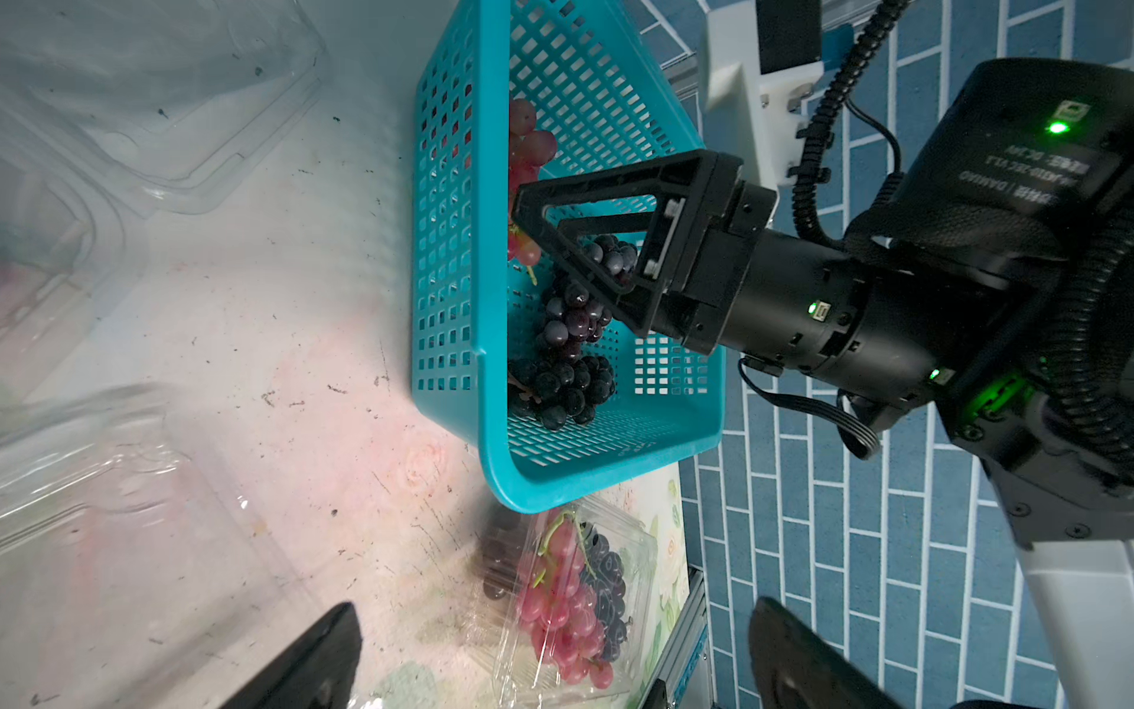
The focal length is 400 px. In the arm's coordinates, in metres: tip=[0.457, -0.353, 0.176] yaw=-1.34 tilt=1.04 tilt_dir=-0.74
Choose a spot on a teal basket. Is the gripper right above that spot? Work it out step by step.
Teal basket: at (561, 52)
Where the gripper would land: (283, 503)
Gap right in the picture: about 0.116 m
Gap up in the picture: about 0.246 m
Picture right, in the arm's axes = (cos(yaw), sin(yaw)) = (cos(-1.34), sin(-1.34)) = (0.229, -0.973)
Picture up, in the arm's axes = (-sin(yaw), cos(yaw)) = (0.973, 0.229)
Move = gap right * picture right + gap up * picture up = 0.116 * (0.229, -0.973) + 0.246 * (0.973, 0.229) = (0.266, -0.057) m
Target = tip + move = (0.457, -0.353) + (0.266, -0.057) = (0.723, -0.410) m
Length of the move = sqrt(0.266^2 + (-0.057)^2) = 0.272 m
Lined up (within 0.02 m)? 0.272 >= 0.02, so no
